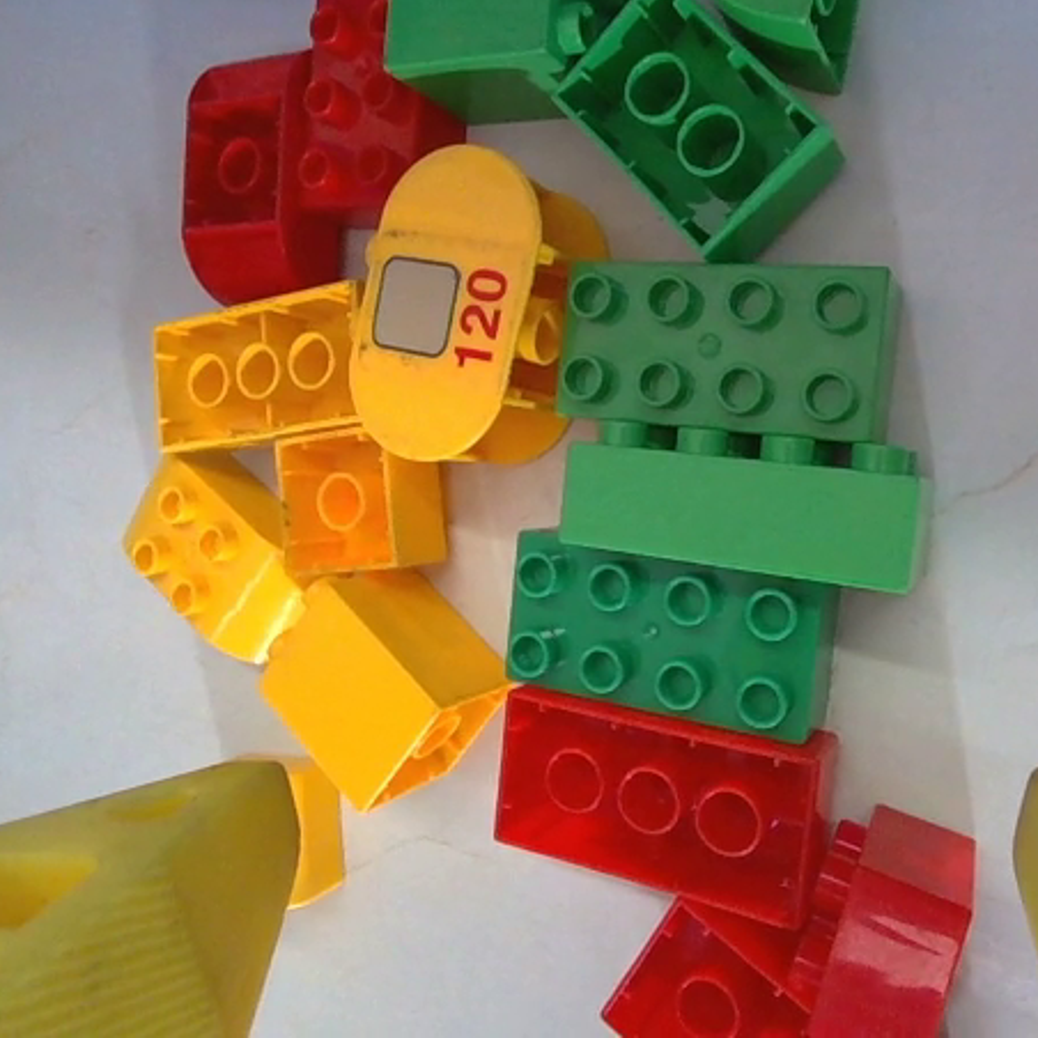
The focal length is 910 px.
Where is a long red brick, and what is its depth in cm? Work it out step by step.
Location: (662, 798)
Edge pixels: (500, 783), (825, 832)
Span in pixels = sqrt((825 - 500)**2 + (832 - 783)**2) = 329 px
Actual span ~ 6.5 cm
Depth = focal length * actual span / span in pixels = 910 * 6.5 / 329 = 18.0 cm
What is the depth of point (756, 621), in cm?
16.4
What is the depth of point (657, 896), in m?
0.194
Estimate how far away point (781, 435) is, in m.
0.160
